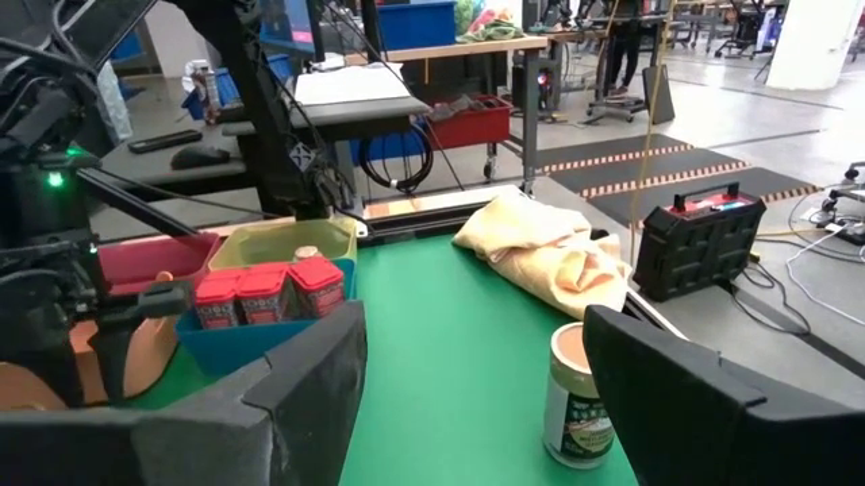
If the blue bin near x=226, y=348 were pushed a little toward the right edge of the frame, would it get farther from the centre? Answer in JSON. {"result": "no"}
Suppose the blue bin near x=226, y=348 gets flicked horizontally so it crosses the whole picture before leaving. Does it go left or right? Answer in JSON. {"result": "right"}
